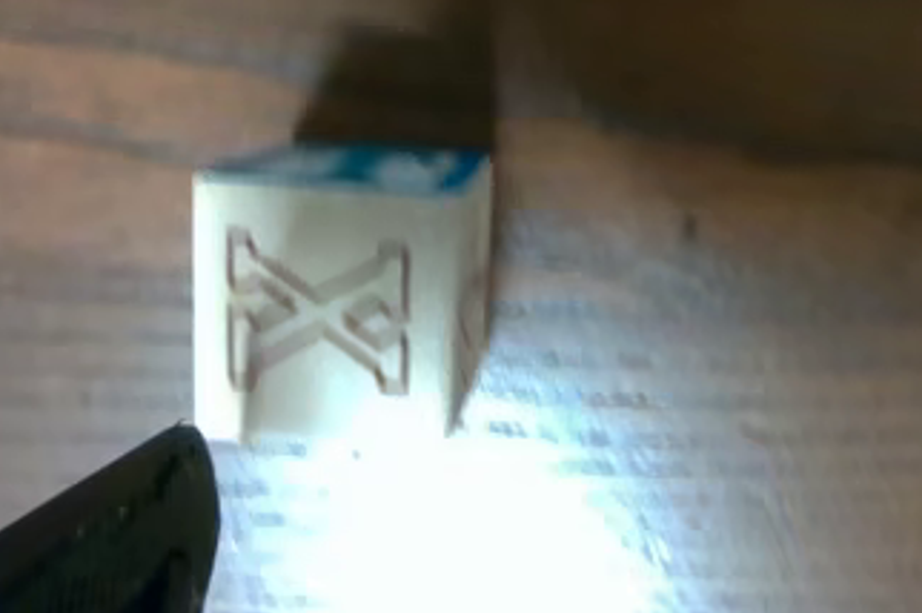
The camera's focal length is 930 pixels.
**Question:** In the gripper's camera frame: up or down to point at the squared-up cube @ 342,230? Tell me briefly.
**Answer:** It has to go up to point at the squared-up cube @ 342,230.

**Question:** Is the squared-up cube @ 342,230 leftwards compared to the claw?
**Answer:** Yep.

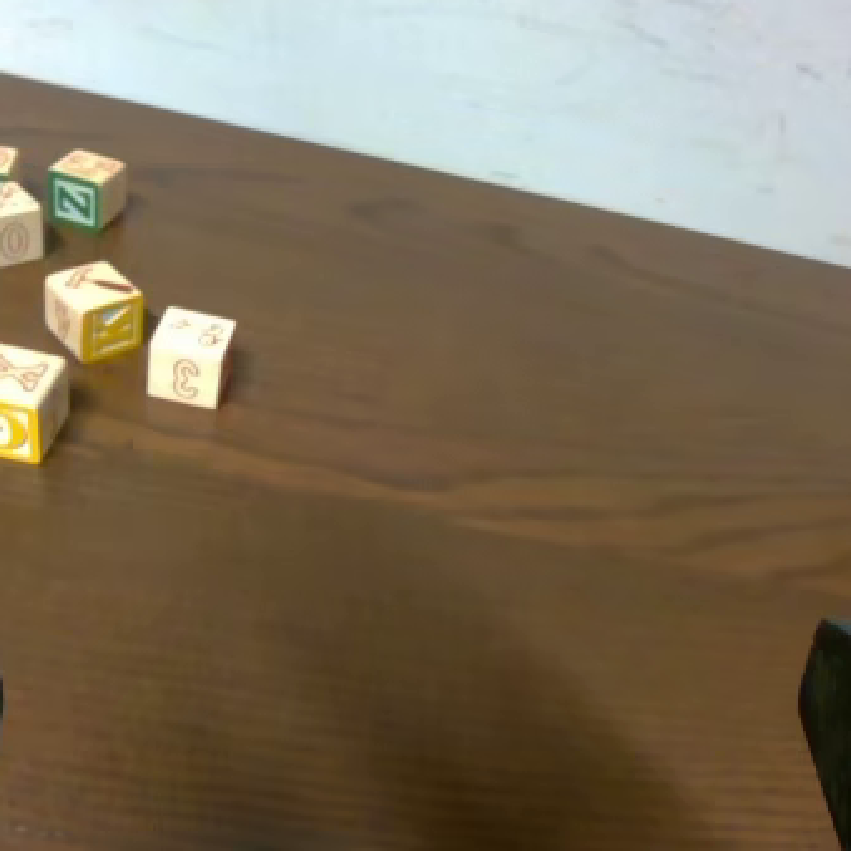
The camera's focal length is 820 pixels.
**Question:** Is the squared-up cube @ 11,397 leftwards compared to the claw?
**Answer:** Yep.

